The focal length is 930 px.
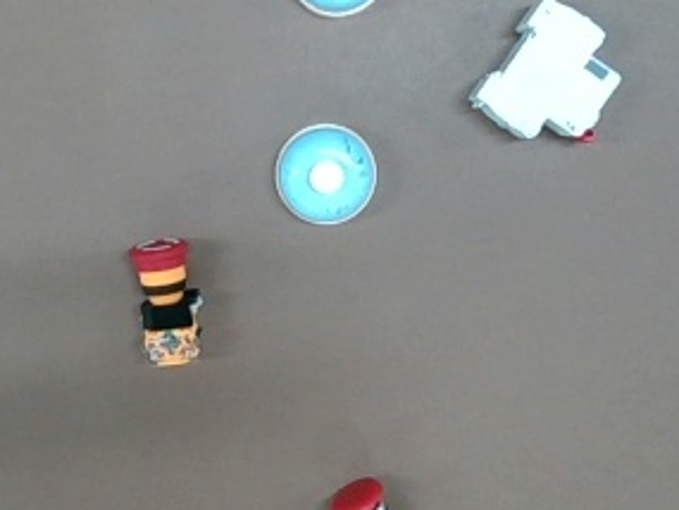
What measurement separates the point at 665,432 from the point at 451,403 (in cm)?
14.1

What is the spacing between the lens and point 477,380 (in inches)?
24.18

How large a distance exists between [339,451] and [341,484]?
2.3 centimetres

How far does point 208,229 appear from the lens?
596 millimetres

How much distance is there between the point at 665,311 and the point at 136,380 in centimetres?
34.7

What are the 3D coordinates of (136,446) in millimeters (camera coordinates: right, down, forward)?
(-136, 128, 615)

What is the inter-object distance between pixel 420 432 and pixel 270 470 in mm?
103

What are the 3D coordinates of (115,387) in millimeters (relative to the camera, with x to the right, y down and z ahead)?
(-149, 88, 609)

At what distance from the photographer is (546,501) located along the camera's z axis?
2.056 ft

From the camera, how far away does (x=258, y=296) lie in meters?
0.60

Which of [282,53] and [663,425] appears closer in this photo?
[282,53]

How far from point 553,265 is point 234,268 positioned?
206mm

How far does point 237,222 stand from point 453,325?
6.13 inches

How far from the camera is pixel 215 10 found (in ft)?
1.89

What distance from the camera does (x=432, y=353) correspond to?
2.005 ft

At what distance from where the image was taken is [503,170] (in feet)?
1.96

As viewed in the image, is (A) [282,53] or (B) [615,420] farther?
(B) [615,420]

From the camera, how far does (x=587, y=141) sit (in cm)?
59.4

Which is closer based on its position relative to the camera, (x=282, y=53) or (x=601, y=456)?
(x=282, y=53)

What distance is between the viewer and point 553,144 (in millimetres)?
594

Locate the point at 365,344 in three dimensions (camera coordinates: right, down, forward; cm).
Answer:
(1.6, 5.8, 60.9)
